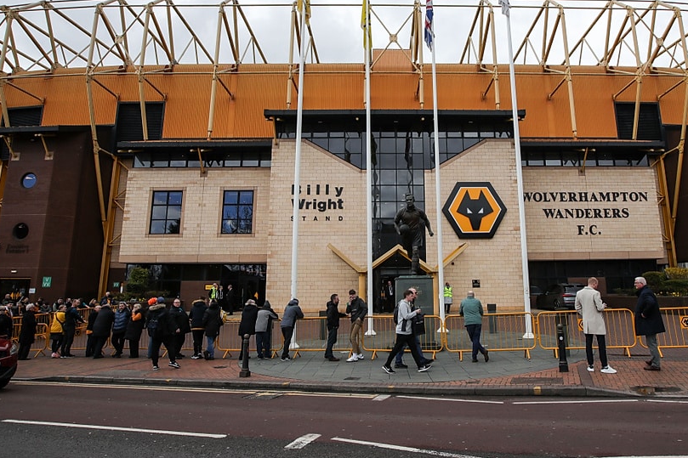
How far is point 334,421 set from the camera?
7697 mm

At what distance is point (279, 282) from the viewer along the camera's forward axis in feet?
88.9

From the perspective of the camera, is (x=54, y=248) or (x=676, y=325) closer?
(x=676, y=325)

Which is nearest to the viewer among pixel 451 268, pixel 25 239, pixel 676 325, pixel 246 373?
pixel 246 373

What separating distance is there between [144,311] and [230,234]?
606 inches

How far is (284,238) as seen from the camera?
2738 centimetres

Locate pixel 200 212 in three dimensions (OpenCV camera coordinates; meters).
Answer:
(-8.63, -1.06, 31.65)

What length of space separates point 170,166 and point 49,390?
22.9 meters

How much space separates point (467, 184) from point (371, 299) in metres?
8.75

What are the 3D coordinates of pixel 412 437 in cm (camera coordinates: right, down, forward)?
(90, 264, 656)

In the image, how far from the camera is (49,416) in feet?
28.2

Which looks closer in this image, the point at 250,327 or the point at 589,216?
the point at 250,327

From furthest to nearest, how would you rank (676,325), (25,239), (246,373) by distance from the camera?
1. (25,239)
2. (676,325)
3. (246,373)

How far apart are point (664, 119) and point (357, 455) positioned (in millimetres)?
36971

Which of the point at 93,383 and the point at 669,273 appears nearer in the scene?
the point at 93,383

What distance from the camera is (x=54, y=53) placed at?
124ft

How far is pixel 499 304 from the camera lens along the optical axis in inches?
1028

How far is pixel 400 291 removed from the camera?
17674 mm

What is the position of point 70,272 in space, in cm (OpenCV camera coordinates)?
(-1633, 250, 3235)

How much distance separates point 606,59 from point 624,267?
15834 mm

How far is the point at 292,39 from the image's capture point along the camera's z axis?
1253 inches

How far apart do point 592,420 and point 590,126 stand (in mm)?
31691

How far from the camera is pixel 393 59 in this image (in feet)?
129
